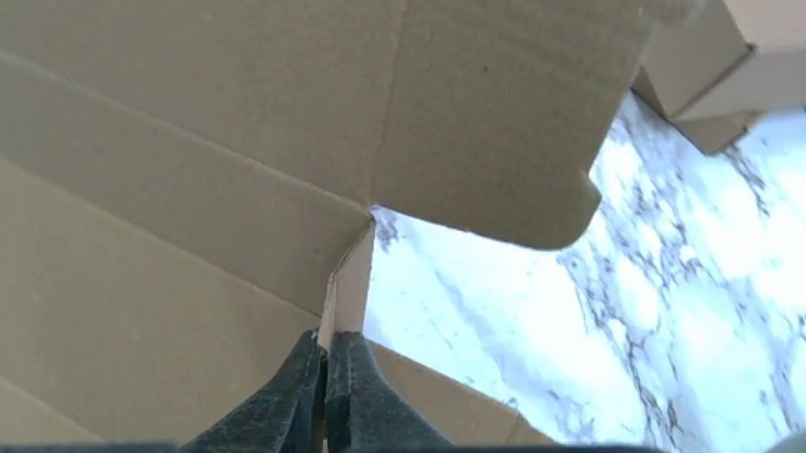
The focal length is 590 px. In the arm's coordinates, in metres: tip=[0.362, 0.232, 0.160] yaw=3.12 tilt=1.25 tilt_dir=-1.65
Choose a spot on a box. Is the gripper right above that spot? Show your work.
Box: at (750, 55)
Spot straight below the gripper: (290, 411)
Error right in the picture: about 0.215 m
Error up in the picture: about 0.161 m
Picture right, in the arm's axes = (cos(yaw), sin(yaw)) = (cos(3.12), sin(3.12)) = (-1.000, 0.022)
Picture up, in the arm's axes = (-sin(yaw), cos(yaw)) = (-0.022, -1.000)
Move = error right * picture right + error up * picture up = 0.215 * (-1.000, 0.022) + 0.161 * (-0.022, -1.000) = (-0.219, -0.156) m
New position = tip + move = (0.362, 0.232) + (-0.219, -0.156) = (0.143, 0.076) m
Length of the move = sqrt((-0.219)^2 + (-0.156)^2) = 0.269 m
Lined up (within 0.02 m)? 0.269 >= 0.02, so no
